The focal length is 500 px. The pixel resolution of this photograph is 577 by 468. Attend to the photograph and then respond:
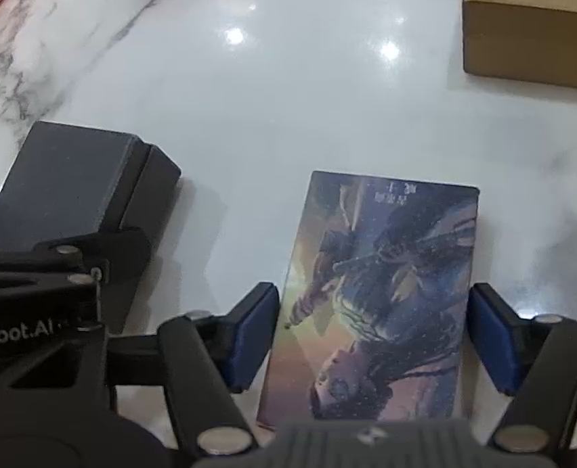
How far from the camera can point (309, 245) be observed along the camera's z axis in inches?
5.61

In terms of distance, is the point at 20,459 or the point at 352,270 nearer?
the point at 20,459

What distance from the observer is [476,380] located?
0.478 feet

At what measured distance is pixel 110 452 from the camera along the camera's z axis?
0.191ft

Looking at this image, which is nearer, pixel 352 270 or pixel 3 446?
pixel 3 446

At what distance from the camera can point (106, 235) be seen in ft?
0.55

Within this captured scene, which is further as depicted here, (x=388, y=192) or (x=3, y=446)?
(x=388, y=192)

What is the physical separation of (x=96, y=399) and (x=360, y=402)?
7.5cm

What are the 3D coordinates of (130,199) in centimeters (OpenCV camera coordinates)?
(-6.0, -1.2, 18.2)

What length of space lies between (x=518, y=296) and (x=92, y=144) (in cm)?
16.8

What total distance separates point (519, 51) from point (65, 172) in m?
0.18

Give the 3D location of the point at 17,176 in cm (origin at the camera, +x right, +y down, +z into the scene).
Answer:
(-12.1, -2.1, 19.8)

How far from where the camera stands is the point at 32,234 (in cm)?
18.1

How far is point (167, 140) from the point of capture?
0.23 metres

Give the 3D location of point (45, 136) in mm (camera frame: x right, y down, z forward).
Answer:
(-109, -39, 200)

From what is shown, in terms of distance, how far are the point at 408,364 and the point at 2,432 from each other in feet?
0.32

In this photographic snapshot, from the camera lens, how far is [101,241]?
6.49 inches

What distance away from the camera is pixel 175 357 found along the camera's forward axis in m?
0.09

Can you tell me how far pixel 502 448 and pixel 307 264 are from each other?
9.0cm

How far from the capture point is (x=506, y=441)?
2.21 inches
